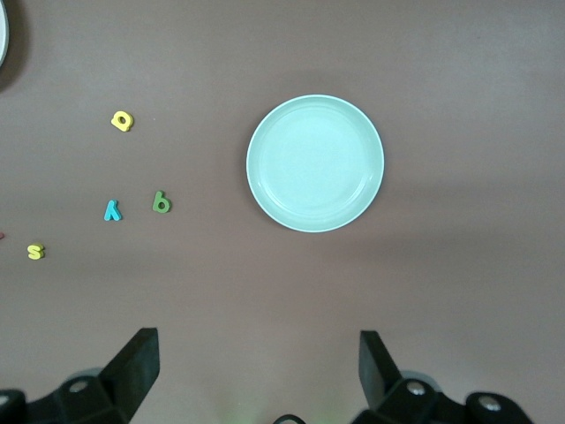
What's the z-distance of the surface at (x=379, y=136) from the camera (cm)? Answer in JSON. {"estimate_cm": 50.7}
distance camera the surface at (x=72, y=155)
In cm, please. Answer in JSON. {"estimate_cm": 51.2}
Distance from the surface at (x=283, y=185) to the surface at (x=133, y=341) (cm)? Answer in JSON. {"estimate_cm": 40.2}
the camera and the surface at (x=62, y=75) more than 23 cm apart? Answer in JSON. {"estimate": true}
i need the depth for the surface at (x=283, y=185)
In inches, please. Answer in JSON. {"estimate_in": 20.5}
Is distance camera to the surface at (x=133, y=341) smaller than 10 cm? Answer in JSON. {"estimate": false}
